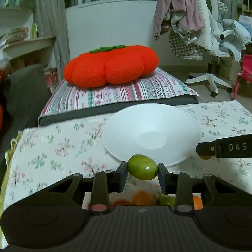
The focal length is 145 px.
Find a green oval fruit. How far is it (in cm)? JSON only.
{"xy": [142, 169], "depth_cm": 14.2}
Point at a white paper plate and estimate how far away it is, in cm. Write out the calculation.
Pixel: (124, 133)
Opposite edges: (103, 127), (200, 140)
Apparent size = √((200 − 103)² + (140 − 127)²) = 98 px
Actual size ≈ 20.8 cm
Distance from the camera = focal length × actual size / apparent size = 145 × 20.8 / 98 = 30.8 cm
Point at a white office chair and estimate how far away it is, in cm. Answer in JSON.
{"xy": [218, 50], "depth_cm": 93.4}
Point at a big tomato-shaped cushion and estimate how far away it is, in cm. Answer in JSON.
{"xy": [110, 65], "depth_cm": 38.9}
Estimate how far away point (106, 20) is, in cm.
132.8
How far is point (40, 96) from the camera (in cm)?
47.3
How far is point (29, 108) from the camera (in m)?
0.41
